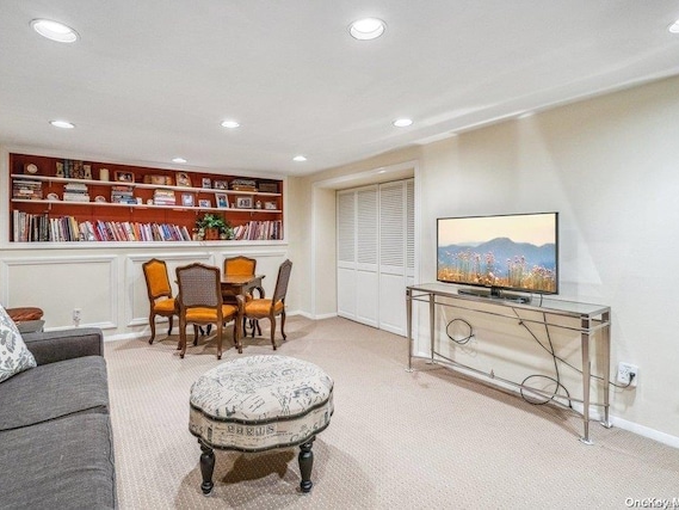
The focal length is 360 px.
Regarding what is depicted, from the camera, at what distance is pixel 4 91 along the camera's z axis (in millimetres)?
2237

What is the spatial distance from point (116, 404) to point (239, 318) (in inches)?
59.8

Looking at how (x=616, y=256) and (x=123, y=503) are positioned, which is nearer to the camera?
(x=123, y=503)

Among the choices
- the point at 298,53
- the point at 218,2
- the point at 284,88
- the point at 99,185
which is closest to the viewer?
the point at 218,2

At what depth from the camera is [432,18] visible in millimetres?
1575

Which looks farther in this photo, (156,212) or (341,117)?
(156,212)

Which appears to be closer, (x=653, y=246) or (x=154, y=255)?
(x=653, y=246)

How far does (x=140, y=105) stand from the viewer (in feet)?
8.26

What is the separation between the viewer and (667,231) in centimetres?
227

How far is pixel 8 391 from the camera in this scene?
5.55ft

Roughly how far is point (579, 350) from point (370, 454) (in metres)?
1.68

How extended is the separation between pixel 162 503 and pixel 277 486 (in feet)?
1.76

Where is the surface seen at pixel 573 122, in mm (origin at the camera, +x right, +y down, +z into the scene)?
(1656, -942, 2642)

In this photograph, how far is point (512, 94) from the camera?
2.47 meters

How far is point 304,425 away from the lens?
1693 millimetres

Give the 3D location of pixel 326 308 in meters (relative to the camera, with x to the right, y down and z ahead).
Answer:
(-0.22, 0.84, 5.63)

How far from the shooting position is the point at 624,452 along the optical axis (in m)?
2.19

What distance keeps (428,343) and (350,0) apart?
310 centimetres

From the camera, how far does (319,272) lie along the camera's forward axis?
5.53 meters

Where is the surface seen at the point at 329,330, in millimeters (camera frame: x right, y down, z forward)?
(-138, 1013, 4858)

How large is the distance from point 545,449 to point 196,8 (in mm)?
2903

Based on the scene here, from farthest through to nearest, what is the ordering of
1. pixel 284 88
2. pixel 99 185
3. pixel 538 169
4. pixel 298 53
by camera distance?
pixel 99 185
pixel 538 169
pixel 284 88
pixel 298 53

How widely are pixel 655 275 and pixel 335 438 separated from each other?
2.22m
